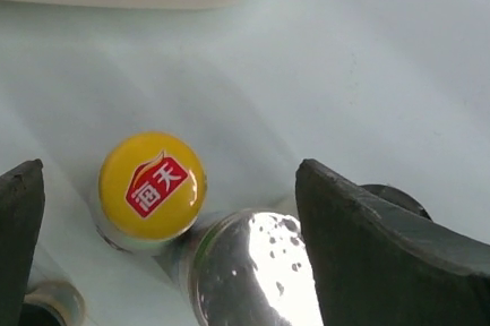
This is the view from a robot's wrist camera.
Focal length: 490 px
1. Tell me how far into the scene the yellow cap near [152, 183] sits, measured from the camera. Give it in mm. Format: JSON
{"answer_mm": 145}
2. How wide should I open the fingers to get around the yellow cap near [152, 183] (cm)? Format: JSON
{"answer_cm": 3}
